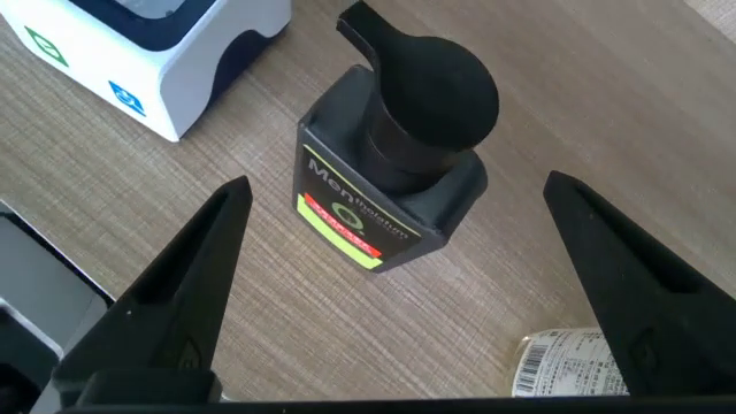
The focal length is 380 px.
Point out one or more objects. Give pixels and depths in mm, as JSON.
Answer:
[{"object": "scanner", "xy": [150, 52], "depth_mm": 152}, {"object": "bottle", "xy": [397, 161], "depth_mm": 96}, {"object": "container", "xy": [569, 362], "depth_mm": 174}]

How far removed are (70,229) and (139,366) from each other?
0.161 m

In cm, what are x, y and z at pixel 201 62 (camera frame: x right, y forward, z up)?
(-7.7, 17.4, 6.6)

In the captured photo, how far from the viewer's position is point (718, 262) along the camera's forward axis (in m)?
0.262

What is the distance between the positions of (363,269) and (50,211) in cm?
15.9

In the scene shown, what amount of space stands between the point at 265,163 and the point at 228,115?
0.035 meters

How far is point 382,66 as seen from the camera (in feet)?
0.283

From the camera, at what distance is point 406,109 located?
0.084 m

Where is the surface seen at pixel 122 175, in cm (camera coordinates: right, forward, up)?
(-12.6, 19.2, 1.5)

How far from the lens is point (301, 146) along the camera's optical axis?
12.1 cm

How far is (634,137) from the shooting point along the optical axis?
276 millimetres

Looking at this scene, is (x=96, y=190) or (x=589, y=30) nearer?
(x=96, y=190)

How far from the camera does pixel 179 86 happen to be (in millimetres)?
169

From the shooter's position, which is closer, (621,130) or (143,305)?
(143,305)

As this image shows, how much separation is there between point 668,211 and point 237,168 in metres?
0.295

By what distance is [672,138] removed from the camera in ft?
0.932

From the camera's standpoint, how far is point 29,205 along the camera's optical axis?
180 millimetres
